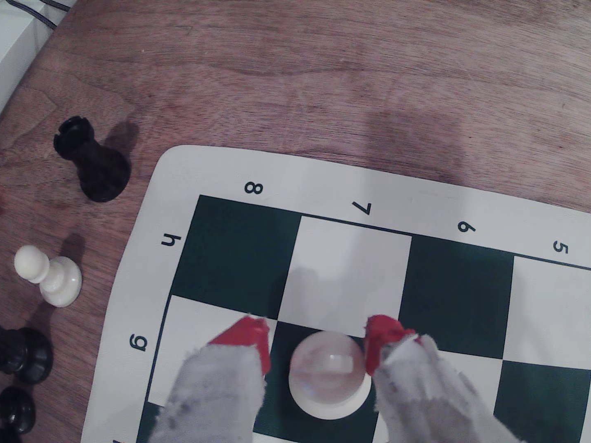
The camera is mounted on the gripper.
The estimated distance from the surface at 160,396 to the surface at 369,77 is 5.5 inches.
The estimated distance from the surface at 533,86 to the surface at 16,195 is 8.8 inches.
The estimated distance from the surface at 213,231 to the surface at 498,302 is 3.9 inches.
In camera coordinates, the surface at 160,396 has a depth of 5.9 inches.
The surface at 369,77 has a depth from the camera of 7.5 inches.
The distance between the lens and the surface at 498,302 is 6.0 inches.
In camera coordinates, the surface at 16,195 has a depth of 7.3 inches.
